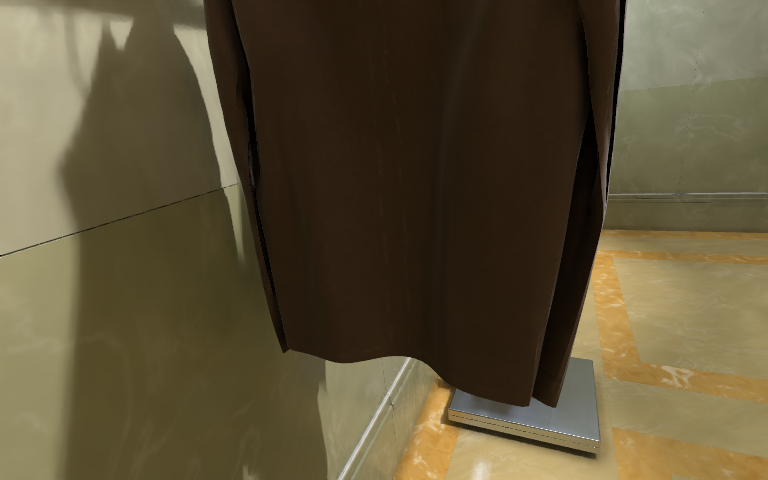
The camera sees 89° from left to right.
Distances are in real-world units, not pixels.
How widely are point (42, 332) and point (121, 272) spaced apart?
0.099 meters

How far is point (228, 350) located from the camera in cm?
65.3

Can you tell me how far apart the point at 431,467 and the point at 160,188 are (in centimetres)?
127.6

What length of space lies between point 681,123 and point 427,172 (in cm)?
327.7

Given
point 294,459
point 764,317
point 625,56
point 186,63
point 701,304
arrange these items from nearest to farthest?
point 186,63 < point 294,459 < point 764,317 < point 701,304 < point 625,56

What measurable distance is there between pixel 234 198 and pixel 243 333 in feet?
0.772

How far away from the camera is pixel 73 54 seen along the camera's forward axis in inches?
17.01

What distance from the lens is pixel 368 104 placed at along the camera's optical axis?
504 mm

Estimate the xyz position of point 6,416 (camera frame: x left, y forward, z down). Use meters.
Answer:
(0.378, 0.390, 0.177)

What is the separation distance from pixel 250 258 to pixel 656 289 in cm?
246.0

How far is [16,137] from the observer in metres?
0.390

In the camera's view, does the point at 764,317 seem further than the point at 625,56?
No

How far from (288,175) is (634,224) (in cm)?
345.0

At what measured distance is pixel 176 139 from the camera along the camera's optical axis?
1.809 feet

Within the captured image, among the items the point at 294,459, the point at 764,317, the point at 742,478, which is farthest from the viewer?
the point at 764,317

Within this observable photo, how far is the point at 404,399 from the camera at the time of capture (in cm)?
140.6

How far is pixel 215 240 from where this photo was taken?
2.035ft

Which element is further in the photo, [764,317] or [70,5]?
[764,317]

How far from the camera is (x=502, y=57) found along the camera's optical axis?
0.373 metres

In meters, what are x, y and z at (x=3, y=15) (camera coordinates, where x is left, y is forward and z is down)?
(0.368, 0.377, -0.217)

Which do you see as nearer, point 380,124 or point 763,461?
point 380,124

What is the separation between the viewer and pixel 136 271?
1.659ft

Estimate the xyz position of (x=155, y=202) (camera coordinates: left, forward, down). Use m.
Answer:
(0.308, 0.526, -0.051)
